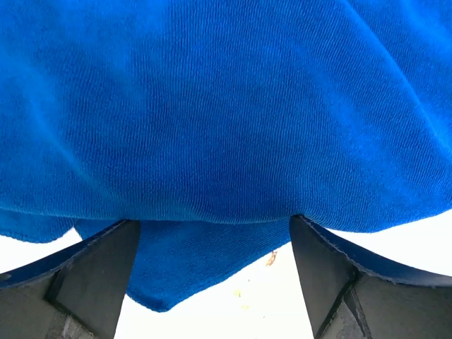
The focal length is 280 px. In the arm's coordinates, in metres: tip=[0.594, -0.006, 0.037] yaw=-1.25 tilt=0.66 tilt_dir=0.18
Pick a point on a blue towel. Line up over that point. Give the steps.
Blue towel: pixel (207, 120)
Going straight down, the gripper lands at: (215, 217)
Offset right in the image ≈ -0.004 m
Offset up in the image ≈ 0.051 m
Image right, in the arm's axes = (cos(yaw), sin(yaw)) = (cos(-1.25), sin(-1.25)) = (0.315, -0.949)
Image up, in the arm's axes = (-sin(yaw), cos(yaw)) = (0.949, 0.315)
Move = offset right × image right + offset up × image up = -0.004 × (0.315, -0.949) + 0.051 × (0.949, 0.315) = (0.047, 0.020) m
New position = tip + move = (0.594, -0.006) + (0.047, 0.020) = (0.641, 0.014) m
Length of the move = √(0.047² + 0.020²) = 0.051 m
Lined up before the move (within 0.02 m)? 0.051 ≥ 0.02, so no
